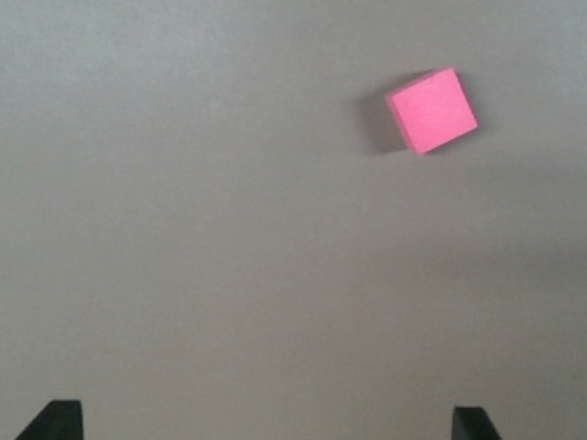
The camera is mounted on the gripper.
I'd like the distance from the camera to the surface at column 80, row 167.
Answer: 25.2 inches.
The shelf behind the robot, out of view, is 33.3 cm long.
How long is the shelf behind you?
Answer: 33.3 cm
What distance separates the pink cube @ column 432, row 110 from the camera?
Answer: 21.9 inches.
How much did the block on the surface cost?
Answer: Can't tell from the photo.
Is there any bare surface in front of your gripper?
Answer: Yes, plenty.
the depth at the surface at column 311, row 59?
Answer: 23.9 inches.
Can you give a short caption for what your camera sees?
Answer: Lone pink cube on a grey surface
